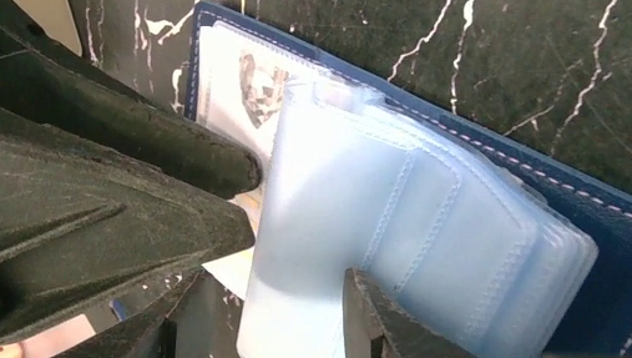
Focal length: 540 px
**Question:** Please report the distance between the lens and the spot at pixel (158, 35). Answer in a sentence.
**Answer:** Its depth is about 22.0 cm.

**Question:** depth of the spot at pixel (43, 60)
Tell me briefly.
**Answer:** Close to 15.6 cm.

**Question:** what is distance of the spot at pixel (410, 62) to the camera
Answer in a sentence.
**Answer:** That's 13.3 cm.

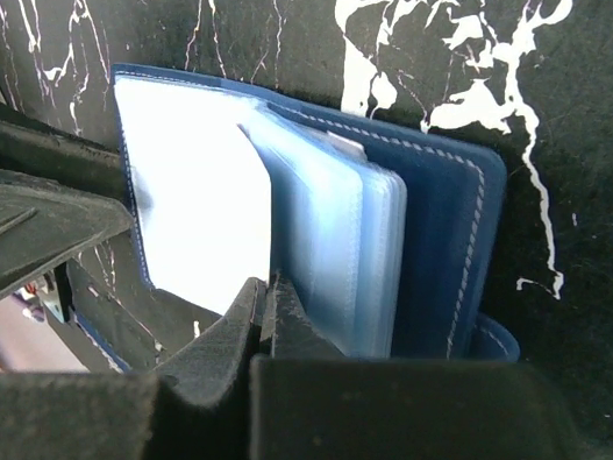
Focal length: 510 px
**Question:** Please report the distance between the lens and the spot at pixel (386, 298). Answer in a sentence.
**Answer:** Its depth is about 12.8 cm.

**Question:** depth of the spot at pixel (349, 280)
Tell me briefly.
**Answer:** Close to 12.9 cm.

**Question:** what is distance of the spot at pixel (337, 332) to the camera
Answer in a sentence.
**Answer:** That's 13.6 cm.

